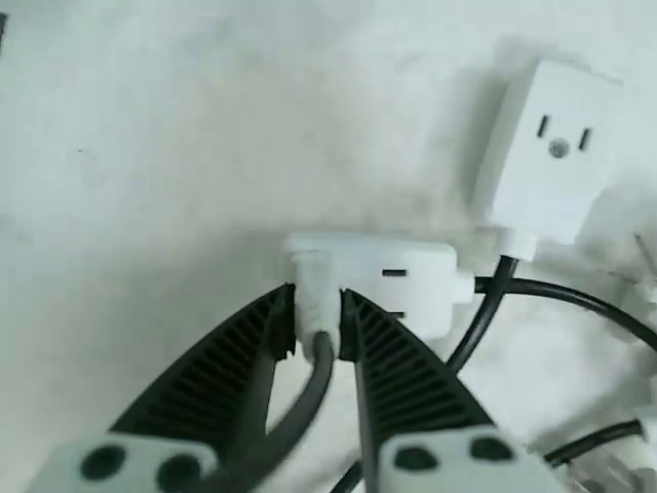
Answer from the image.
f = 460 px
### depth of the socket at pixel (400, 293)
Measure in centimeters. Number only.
14.5

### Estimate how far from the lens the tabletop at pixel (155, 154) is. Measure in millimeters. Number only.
158

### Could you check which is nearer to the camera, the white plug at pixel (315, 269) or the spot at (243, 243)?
white plug at pixel (315, 269)

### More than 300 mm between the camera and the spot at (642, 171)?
no

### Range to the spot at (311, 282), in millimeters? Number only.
127

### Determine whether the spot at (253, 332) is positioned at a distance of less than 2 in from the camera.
no

